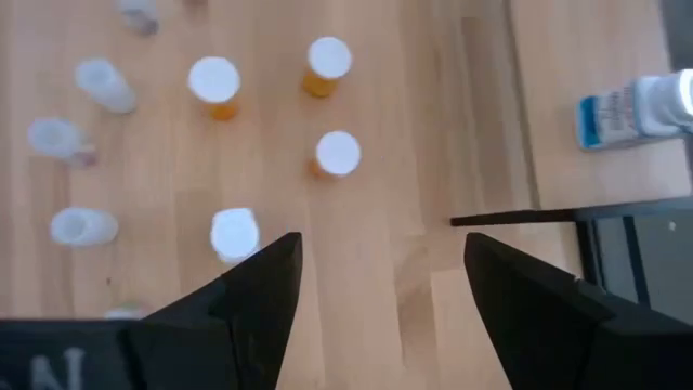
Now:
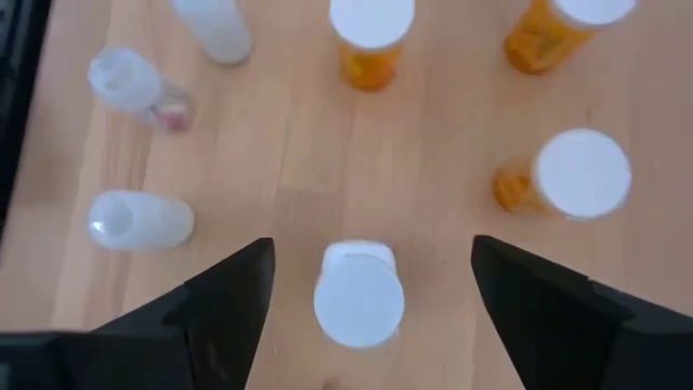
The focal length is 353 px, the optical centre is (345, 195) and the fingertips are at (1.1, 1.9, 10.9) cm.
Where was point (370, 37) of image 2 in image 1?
[218, 96]
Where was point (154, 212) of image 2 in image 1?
[96, 219]
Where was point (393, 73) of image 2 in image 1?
[238, 108]
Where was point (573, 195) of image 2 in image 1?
[336, 165]
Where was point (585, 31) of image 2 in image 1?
[333, 80]
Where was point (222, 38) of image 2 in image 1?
[119, 100]
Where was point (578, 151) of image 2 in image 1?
[335, 143]
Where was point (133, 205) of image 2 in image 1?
[84, 216]
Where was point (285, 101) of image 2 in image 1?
[168, 134]
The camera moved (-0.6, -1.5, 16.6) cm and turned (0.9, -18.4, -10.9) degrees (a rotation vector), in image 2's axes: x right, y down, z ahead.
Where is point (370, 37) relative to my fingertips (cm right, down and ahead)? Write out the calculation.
Match in image 1: (218, 96)
Lens distortion: small
With the camera's turn undone = (218, 96) rotated by (-0.9, 18.4, 10.9) degrees = (355, 96)
Shift in y = 96 - 37 = 59 px
Pixels from centre = 96 - 195 = -99 px
Depth = (focal length × move down - pixels from centre × move ahead) / shift = (353 × (-1.5) - (-99) × 16.6) / 59 = (-529.5 - (-1643.4)) / 59 = 1113.9 / 59 = 18.9 cm
Right of the camera = (x - centre x) × depth / focal length = (370 - 345) × 18.9 / 353 = 1.3 cm
Down from the camera = (y - centre y) × depth / focal length = (37 - 195) × 18.9 / 353 = -8.5 cm
From the fingertips = (right, down, depth) - fingertips = (1.3, -8.5, 18.9) - (1.1, 1.9, 10.9) = (0.2, -10.4, 8.0) cm
Between the fingers? no
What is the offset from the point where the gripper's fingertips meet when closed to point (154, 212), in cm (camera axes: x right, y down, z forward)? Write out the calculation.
Match in image 1: (96, 219)
Lens distortion: small
With the camera's turn undone = (96, 219) rotated by (-0.9, 18.4, 10.9) degrees = (237, 190)
Shift in x = 237 - 154 = 83 px
Pixels from centre = 237 - 345 = -108 px
Depth = (focal length × move right - pixels from centre × move ahead) / shift = (353 × (-0.6) - (-108) × 16.6) / 83 = (-211.8 - (-1792.8)) / 83 = 1581 / 83 = 19.0 cm
Right of the camera = (x - centre x) × depth / focal length = (154 - 345) × 19.0 / 353 = -10.3 cm
Down from the camera = (y - centre y) × depth / focal length = (212 - 195) × 19.0 / 353 = 0.9 cm
From the fingertips = (right, down, depth) - fingertips = (-10.3, 0.9, 19.0) - (1.1, 1.9, 10.9) = (-11.4, -1.0, 8.1) cm
Between the fingers? no
